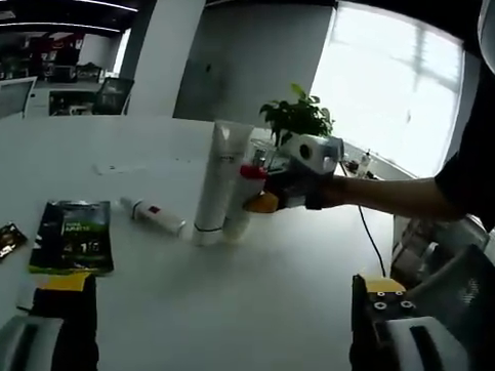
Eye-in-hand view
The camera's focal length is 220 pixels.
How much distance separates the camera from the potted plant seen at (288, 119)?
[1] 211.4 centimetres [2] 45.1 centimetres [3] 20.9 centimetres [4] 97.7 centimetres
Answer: 4
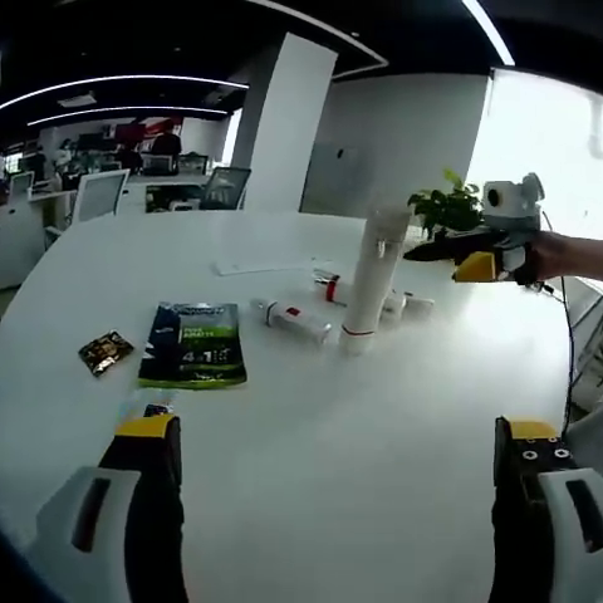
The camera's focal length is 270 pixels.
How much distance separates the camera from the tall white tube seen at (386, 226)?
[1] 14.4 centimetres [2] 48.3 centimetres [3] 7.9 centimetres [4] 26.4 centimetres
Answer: 4
